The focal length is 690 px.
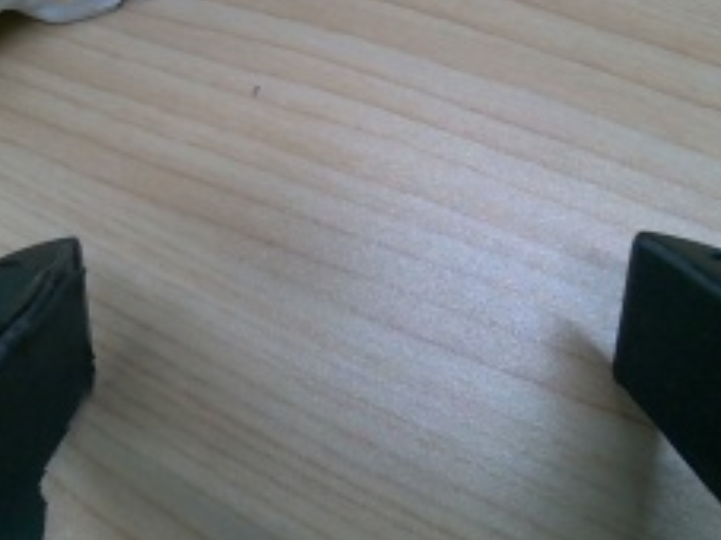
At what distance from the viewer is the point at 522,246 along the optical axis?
0.12m

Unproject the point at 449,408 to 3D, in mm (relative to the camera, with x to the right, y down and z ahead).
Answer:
(13, 20, 103)

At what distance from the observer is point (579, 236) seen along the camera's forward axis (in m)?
0.12

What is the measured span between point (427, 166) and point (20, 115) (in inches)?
2.89

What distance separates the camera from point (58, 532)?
0.298ft

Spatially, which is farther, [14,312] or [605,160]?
[605,160]

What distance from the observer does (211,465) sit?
0.10m

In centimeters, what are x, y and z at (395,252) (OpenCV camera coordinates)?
(0.5, -0.3, 11.3)

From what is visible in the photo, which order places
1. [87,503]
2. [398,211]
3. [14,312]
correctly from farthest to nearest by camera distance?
[398,211] → [87,503] → [14,312]

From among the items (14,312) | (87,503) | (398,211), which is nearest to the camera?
(14,312)

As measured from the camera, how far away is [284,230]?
4.43 inches

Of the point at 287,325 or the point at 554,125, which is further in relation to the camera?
the point at 554,125

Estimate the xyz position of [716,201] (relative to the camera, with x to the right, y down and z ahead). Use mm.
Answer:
(60, -12, 121)

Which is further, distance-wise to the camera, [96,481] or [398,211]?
[398,211]

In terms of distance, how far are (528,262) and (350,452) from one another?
0.04 m

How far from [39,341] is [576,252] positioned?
0.08m

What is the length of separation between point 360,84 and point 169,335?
58mm

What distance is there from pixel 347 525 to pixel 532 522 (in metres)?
0.03

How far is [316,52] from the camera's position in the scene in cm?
12.9

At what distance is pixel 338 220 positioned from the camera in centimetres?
11.4

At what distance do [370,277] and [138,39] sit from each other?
6.6 cm

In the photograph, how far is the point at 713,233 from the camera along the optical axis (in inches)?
4.67

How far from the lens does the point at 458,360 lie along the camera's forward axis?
0.347 ft
